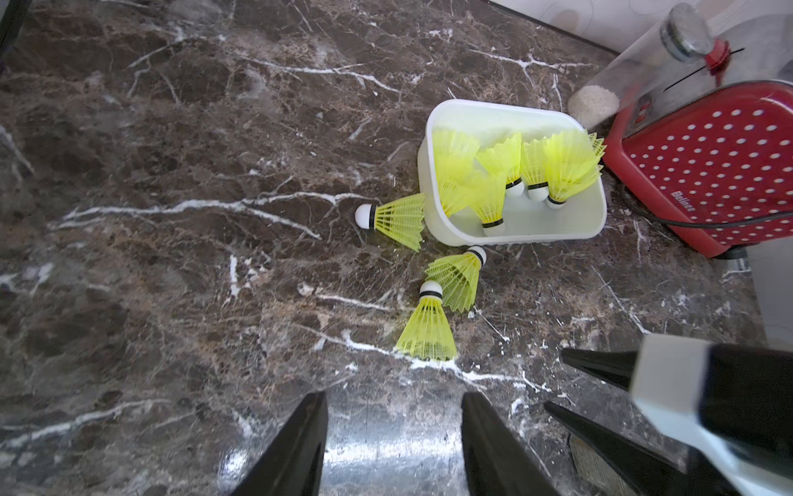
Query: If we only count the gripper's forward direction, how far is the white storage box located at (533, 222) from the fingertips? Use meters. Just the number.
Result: 0.310
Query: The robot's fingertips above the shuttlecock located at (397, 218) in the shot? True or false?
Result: false
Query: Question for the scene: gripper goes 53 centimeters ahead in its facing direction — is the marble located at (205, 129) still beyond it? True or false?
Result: false
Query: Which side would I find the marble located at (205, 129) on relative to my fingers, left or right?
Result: left
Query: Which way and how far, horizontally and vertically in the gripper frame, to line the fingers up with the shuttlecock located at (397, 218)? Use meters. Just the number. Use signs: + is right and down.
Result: (0.006, 0.020)
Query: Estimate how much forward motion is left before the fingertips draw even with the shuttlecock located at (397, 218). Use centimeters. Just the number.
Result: 21.9
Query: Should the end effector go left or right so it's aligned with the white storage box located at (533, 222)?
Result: right
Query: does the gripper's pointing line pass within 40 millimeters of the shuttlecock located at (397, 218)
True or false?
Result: true
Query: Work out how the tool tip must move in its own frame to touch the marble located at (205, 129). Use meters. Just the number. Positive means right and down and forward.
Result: (-0.205, -0.059, 0.262)
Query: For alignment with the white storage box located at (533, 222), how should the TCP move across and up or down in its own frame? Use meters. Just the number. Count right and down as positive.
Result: (0.202, 0.063)
